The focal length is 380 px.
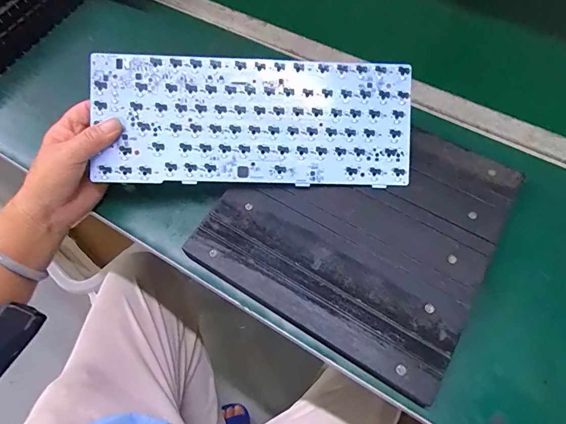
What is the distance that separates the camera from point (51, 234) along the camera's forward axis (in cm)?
35.4

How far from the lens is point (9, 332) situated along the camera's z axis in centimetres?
31.0

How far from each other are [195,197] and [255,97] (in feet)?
0.38

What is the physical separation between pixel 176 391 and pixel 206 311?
1.472 feet

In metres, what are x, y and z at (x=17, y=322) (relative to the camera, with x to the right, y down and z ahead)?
(-0.218, 0.091, 0.312)

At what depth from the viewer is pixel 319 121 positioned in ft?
1.23

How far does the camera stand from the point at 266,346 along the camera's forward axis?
3.392 feet

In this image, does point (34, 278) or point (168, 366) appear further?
point (168, 366)

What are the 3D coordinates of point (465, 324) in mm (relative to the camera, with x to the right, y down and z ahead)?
(155, 96, 322)

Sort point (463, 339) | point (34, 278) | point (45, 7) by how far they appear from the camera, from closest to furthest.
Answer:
point (463, 339), point (34, 278), point (45, 7)

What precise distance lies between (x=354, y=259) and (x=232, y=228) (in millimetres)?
119

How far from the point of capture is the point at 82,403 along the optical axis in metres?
0.46

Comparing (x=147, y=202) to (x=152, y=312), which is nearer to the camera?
(x=147, y=202)

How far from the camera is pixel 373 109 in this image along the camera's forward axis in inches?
14.86

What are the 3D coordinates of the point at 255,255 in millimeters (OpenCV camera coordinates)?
(-26, 41, 352)

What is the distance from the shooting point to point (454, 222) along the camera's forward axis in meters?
0.36

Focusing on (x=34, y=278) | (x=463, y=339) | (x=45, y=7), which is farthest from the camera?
(x=45, y=7)

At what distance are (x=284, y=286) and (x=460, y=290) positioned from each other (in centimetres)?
15.5

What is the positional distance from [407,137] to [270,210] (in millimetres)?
156

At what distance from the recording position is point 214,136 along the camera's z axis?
371 mm

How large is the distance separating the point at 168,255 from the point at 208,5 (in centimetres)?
38.0

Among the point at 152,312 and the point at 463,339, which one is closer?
the point at 463,339

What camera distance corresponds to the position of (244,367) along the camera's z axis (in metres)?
1.02
